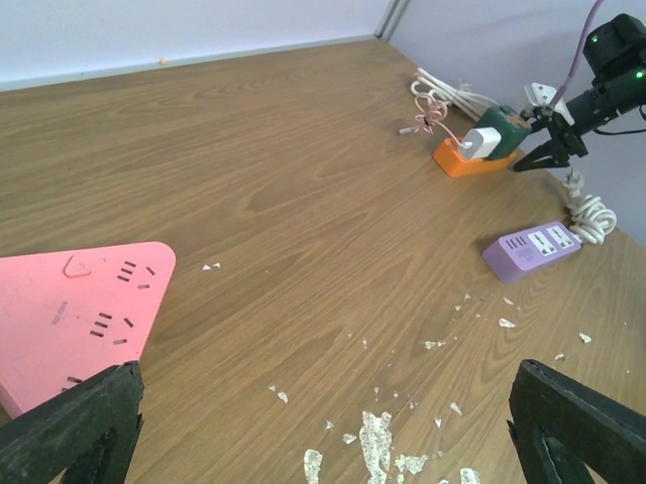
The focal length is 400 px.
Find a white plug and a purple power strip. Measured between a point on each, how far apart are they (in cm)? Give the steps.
White plug: pixel (480, 141), depth ~ 53.1 cm
Purple power strip: pixel (521, 252), depth ~ 47.1 cm
Difference across the image ~ 15.1 cm
Depth difference = 53.1 - 47.1 = 6.0 cm
Straight-line distance = sqrt(difference across the image**2 + depth difference**2) = sqrt(15.1**2 + 6.0**2) = 16.2 cm
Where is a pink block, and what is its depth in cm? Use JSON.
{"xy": [79, 308], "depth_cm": 24.2}
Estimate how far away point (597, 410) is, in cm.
6.6
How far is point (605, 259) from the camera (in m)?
0.602
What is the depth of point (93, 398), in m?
0.077
